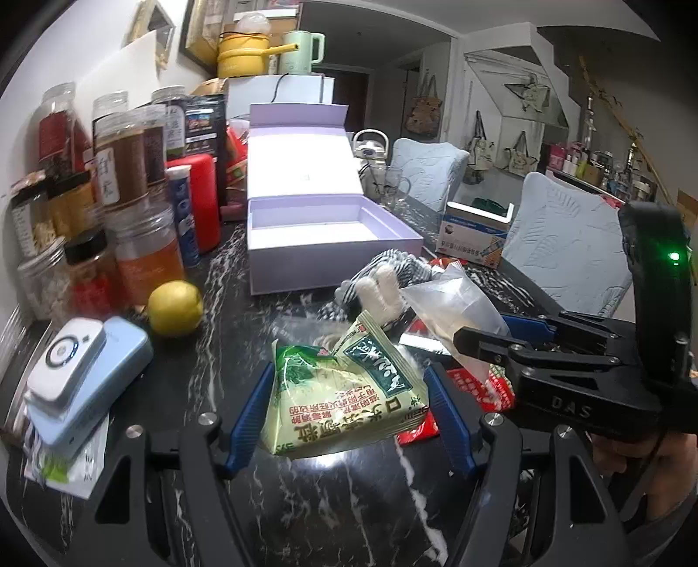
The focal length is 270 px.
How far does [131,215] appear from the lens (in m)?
0.202

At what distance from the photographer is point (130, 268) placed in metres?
0.215

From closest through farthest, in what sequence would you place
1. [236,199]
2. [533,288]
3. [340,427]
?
[340,427]
[533,288]
[236,199]

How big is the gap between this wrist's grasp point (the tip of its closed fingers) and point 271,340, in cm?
13.5

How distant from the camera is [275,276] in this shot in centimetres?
29.8

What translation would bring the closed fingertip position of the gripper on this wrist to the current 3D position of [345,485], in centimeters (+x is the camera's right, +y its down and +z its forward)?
(-0.1, 8.7, 0.9)

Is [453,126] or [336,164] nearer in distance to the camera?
[336,164]

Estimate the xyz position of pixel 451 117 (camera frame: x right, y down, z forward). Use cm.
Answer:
(83.3, -142.0, 168.7)

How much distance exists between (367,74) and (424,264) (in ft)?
13.825

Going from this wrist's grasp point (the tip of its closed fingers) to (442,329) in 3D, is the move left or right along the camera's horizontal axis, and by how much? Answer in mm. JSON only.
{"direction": "right", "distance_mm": 67}

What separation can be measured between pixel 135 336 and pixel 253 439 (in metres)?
0.193

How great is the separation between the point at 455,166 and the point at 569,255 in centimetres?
40.4

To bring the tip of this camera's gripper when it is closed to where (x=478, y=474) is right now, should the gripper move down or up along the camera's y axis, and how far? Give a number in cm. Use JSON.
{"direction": "down", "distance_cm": 1.7}

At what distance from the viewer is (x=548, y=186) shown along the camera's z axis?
56.7 cm

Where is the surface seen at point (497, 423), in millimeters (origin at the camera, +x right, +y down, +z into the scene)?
(47, 41, 68)

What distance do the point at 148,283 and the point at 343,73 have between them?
4.220 metres

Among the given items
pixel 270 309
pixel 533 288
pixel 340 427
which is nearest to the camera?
pixel 340 427

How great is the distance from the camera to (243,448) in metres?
0.071

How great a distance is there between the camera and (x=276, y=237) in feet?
1.412

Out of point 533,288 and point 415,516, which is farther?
point 533,288

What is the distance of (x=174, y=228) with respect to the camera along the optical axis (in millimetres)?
252

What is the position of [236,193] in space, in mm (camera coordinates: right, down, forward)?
(-225, -203, 480)

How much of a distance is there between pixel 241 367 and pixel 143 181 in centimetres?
22.8

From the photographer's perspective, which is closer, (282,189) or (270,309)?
(270,309)

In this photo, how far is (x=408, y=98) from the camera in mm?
2571

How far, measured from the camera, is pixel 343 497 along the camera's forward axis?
13.2 cm

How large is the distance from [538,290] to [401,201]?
0.482 metres
